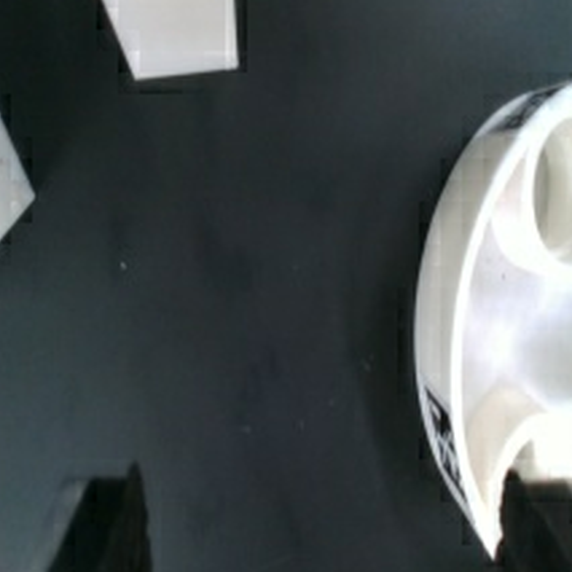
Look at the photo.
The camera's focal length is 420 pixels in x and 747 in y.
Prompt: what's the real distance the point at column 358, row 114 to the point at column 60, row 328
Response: My estimate is 11.4 cm.

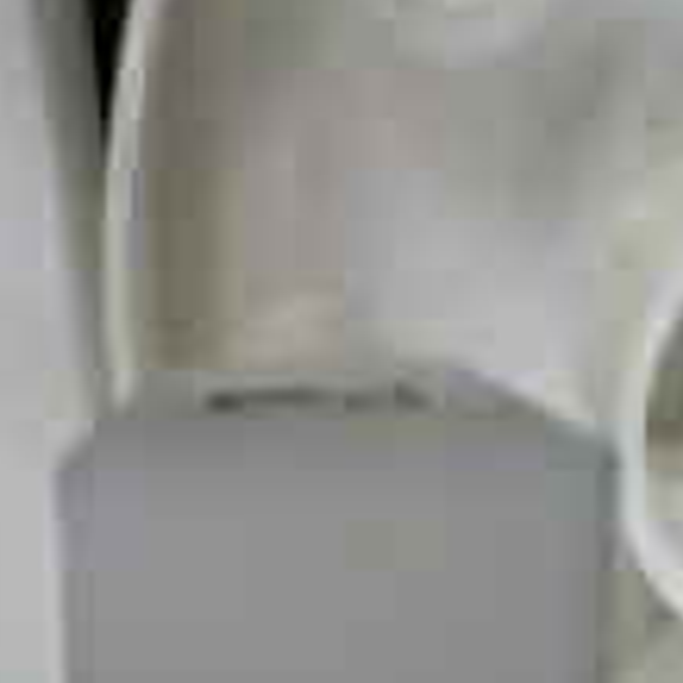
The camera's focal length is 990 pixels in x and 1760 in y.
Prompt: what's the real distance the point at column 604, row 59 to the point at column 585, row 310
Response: My estimate is 2.1 cm.

